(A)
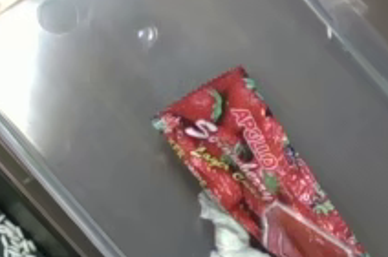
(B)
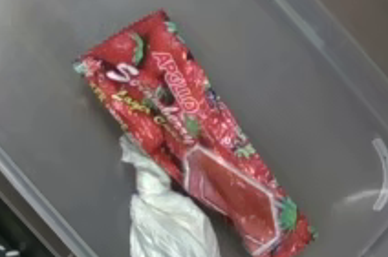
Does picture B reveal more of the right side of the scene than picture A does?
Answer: Yes.
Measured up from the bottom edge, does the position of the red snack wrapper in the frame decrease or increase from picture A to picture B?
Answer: Increase.
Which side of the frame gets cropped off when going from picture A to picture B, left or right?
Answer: Left.
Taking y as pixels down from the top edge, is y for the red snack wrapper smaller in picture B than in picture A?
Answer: Yes.
